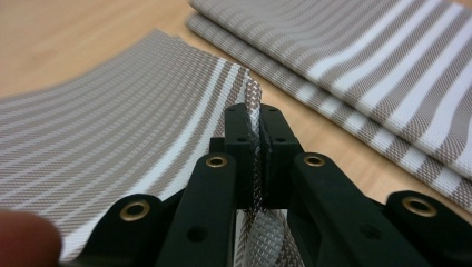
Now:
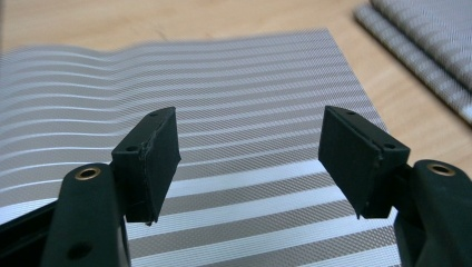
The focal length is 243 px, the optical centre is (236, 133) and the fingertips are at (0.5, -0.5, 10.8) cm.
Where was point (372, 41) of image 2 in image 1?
[212, 48]
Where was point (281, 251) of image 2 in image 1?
out of view
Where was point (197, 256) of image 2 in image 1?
out of view
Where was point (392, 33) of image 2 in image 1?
[222, 37]
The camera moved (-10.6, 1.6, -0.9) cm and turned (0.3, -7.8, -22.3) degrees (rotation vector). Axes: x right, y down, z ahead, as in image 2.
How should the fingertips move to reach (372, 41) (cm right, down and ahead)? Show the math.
Match in image 1: (212, 48)
Lens distortion: small
With the camera's turn undone = (212, 48) rotated by (-0.3, 7.8, 22.3) degrees = (278, 53)
Shift in x = 278 - 372 = -94 px
Pixels from centre = 278 - 236 = 42 px
Depth = (focal length * move right - pixels from centre * move ahead) / shift = (243 * (-10.6) - 42 * (-0.9)) / (-94) = (-2575.8 - (-37.8)) / (-94) = -2538 / (-94) = 27.0 cm
Right of the camera ~ 15.3 cm
Down from the camera ~ -10.4 cm
Offset = (right, down, depth) - fingertips = (15.3, -10.4, 27.0) - (0.5, -0.5, 10.8) = (14.8, -9.9, 16.2) cm
If I closed now, would that point be between the fingertips? no
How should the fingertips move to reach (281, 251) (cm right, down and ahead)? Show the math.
Match in image 1: out of view, so can't triangulate
Estimated depth ~ 15.6 cm
Right of the camera = (x - centre x) * depth / focal length = (281 - 236) * 15.6 / 243 = 2.9 cm
Down from the camera = (y - centre y) * depth / focal length = (251 - 133) * 15.6 / 243 = 7.6 cm
Offset = (right, down, depth) - fingertips = (2.9, 7.6, 15.6) - (0.5, -0.5, 10.8) = (2.4, 8.1, 4.8) cm
If I closed now, would that point be between the fingertips? no
